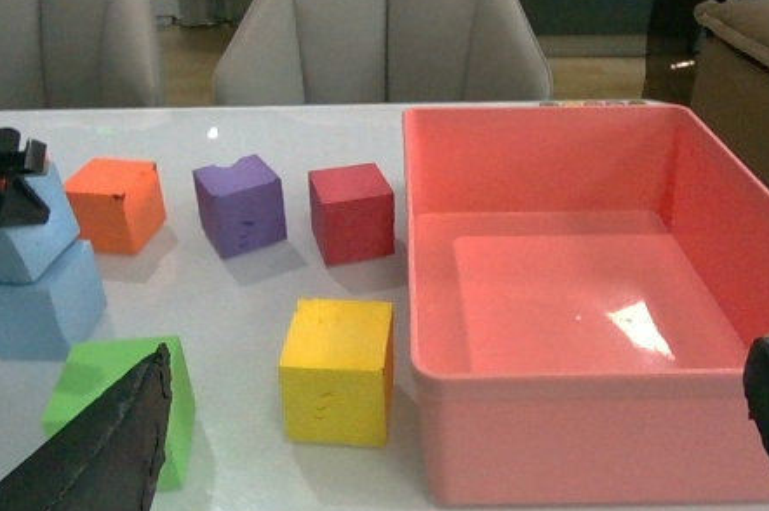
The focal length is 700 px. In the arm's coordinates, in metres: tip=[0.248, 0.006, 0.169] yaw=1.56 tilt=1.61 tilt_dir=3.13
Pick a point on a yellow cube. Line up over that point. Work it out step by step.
Yellow cube: at (334, 362)
Spot straight below the gripper: below the image
Gap right in the image ≈ -0.035 m
Gap up in the image ≈ 0.225 m
Image right, in the arm's axes = (cos(yaw), sin(yaw)) = (cos(1.56), sin(1.56)) = (0.011, 1.000)
Image up, in the arm's axes = (-sin(yaw), cos(yaw)) = (-1.000, 0.011)
Move = gap right * image right + gap up * image up = -0.035 * (0.011, 1.000) + 0.225 * (-1.000, 0.011) = (-0.225, -0.033) m
Goal = tip + move = (0.248, 0.006) + (-0.225, -0.033) = (0.023, -0.027) m
Distance to move = sqrt((-0.225)^2 + (-0.033)^2) = 0.227 m
Lined up already (within 0.02 m)? 0.227 >= 0.02, so no
